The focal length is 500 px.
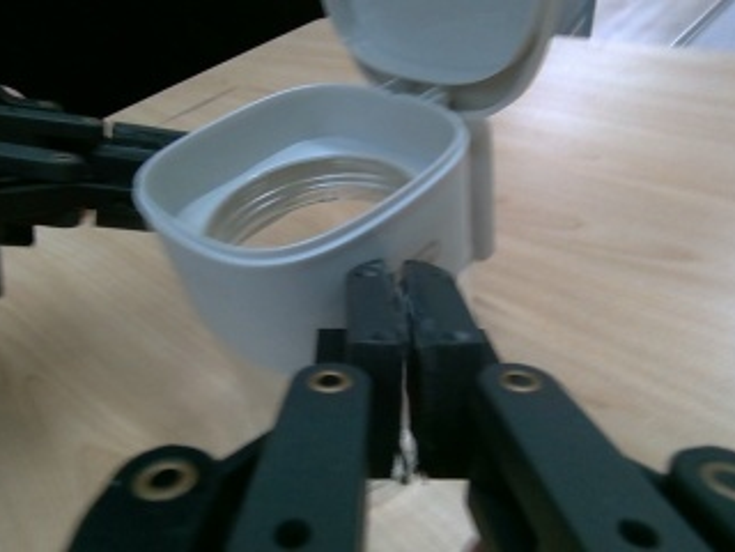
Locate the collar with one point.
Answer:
(318, 231)

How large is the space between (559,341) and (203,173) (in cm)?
14.6

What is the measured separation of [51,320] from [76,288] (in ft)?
0.077

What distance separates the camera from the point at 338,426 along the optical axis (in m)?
0.062

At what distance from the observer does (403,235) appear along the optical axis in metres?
0.109

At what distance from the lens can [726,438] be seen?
160 millimetres

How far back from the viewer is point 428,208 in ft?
0.362

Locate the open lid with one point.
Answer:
[437,40]

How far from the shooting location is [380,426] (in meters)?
0.079

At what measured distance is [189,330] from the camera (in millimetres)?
226

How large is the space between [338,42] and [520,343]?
0.418m

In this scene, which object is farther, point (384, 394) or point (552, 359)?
point (552, 359)

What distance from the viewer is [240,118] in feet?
0.546

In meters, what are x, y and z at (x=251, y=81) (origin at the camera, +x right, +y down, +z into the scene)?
(-0.108, -0.180, 0.460)

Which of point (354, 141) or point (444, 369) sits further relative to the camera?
point (354, 141)

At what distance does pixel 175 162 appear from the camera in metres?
0.151

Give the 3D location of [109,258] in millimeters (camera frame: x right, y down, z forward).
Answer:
(-145, -10, 276)

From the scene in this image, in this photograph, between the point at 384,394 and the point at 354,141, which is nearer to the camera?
the point at 384,394

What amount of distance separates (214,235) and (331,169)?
0.047 m
